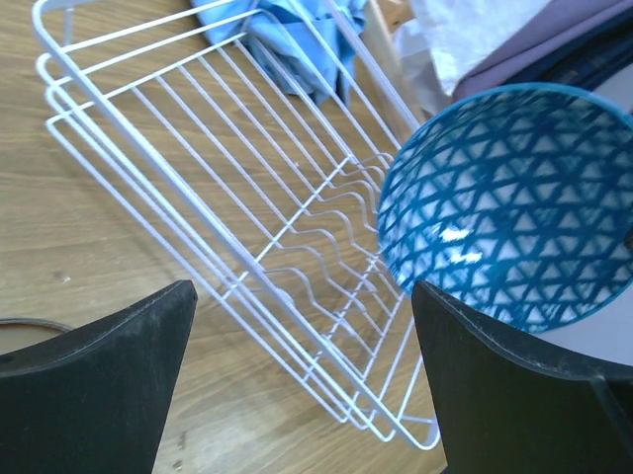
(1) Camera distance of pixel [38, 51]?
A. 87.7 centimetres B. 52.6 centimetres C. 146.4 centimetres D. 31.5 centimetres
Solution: D
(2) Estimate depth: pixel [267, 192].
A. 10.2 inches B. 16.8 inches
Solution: B
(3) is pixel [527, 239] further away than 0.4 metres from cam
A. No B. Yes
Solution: A
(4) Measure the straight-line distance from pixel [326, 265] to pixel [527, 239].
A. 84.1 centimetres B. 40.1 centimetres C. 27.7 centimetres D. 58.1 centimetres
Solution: C
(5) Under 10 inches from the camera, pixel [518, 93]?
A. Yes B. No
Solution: A
